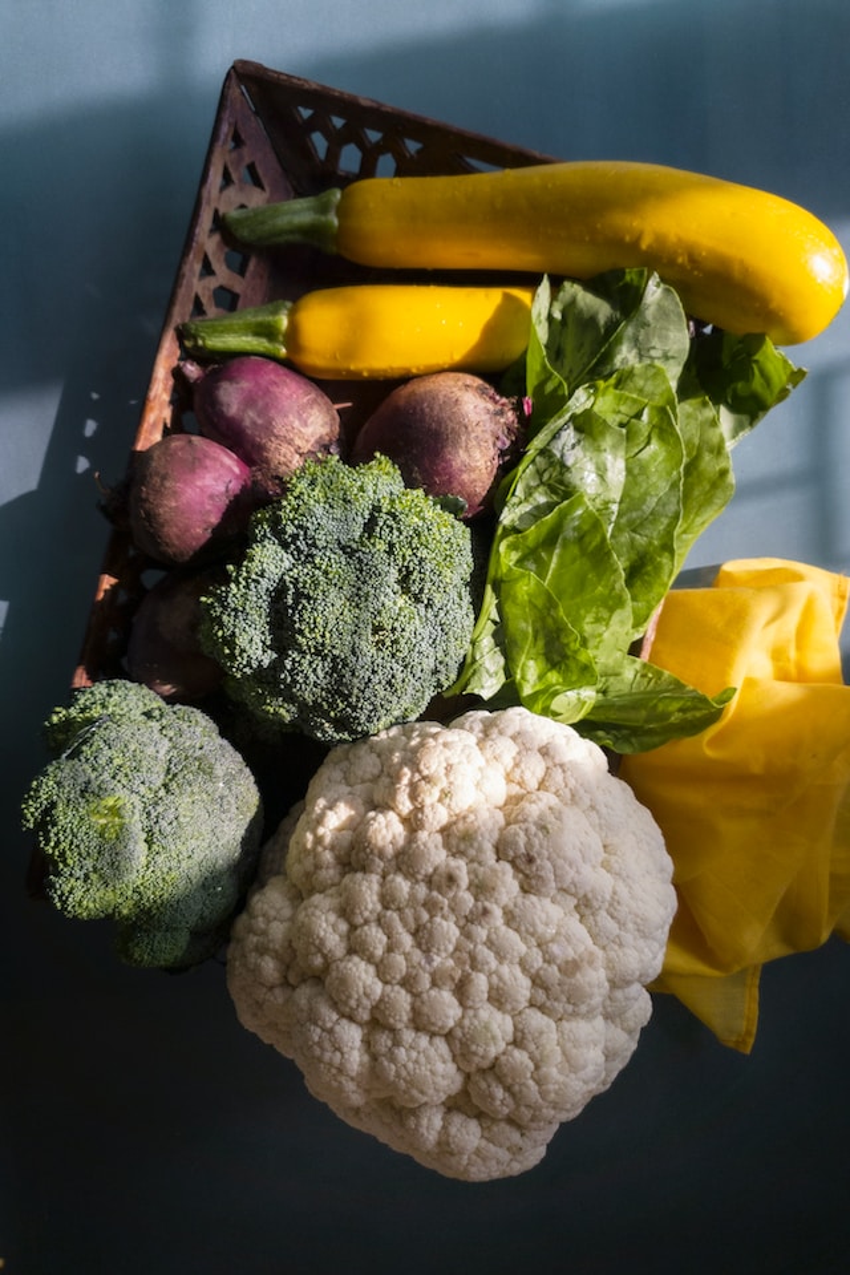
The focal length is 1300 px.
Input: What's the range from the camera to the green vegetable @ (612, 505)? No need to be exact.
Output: Roughly 22 in
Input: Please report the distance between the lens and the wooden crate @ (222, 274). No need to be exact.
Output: Roughly 23 in
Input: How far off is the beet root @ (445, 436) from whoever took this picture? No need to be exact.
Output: Roughly 21 in
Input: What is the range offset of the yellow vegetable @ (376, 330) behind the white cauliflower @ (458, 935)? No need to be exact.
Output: Roughly 3 in
